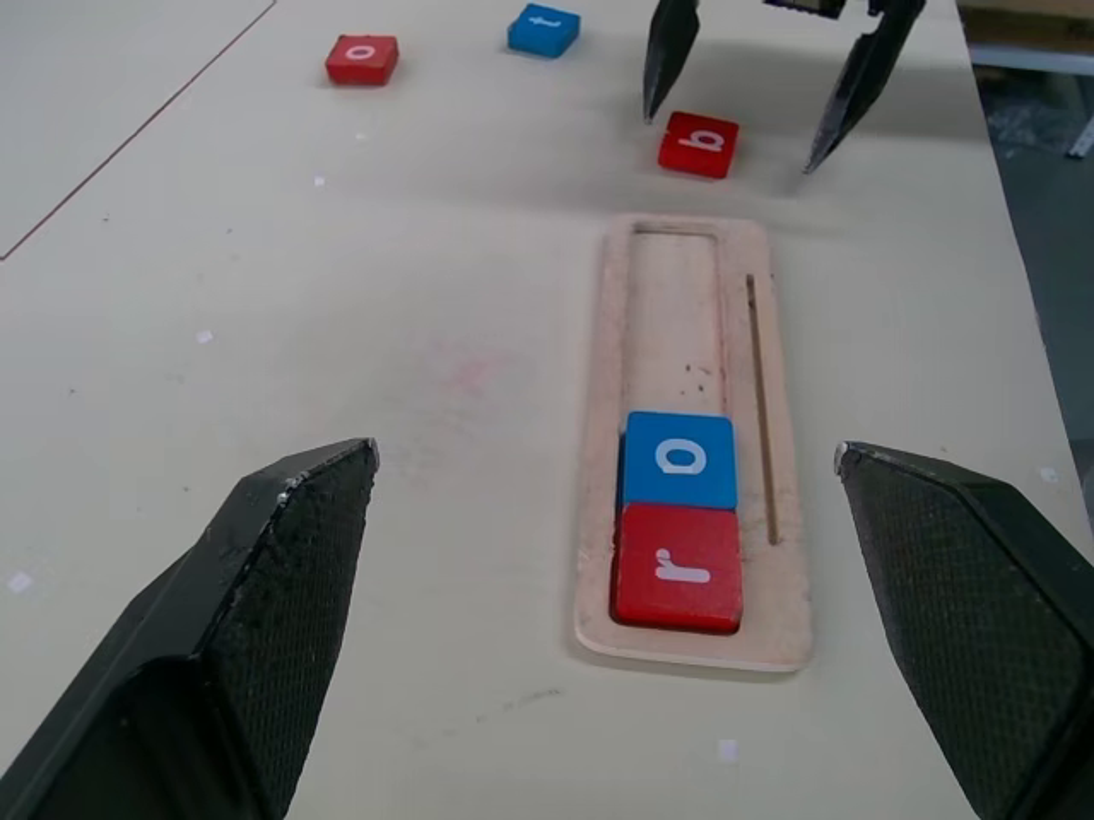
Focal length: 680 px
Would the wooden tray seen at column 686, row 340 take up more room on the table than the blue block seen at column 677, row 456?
yes
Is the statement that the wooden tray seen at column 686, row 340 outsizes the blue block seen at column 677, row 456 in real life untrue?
no
